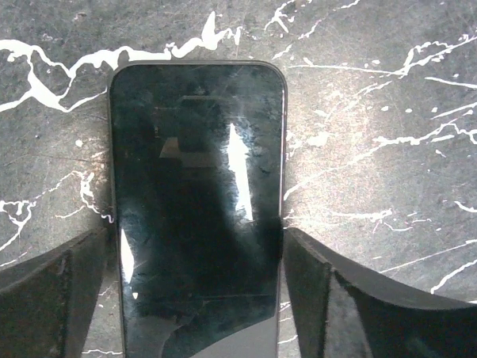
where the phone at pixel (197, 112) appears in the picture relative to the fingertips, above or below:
above
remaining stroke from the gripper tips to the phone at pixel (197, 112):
3 centimetres
